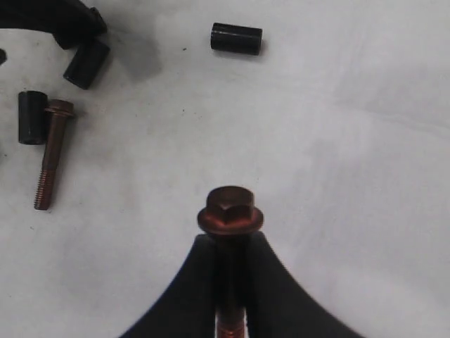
Measured end to end, the loose sleeve is approximately 33 mm.
Comparing the bolt and the loose sleeve, the more distant object is the loose sleeve.
